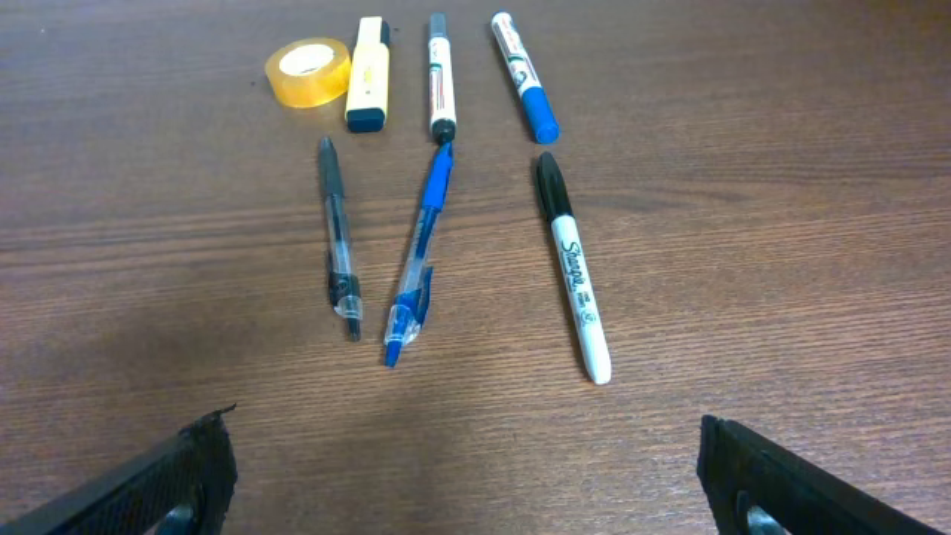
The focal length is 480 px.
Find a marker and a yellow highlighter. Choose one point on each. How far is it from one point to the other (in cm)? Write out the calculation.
Marker: at (550, 180), depth ≈ 26.2 cm
Yellow highlighter: at (364, 116), depth ≈ 29.9 cm
Difference across the image ≈ 11.9 cm
Depth difference = 29.9 − 26.2 = 3.7 cm
Total distance = √(difference across the image² + depth difference²) = √(11.9² + 3.7²) = 12.5 cm
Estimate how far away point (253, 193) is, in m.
0.279
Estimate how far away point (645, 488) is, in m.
0.182
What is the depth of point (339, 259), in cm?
24.0
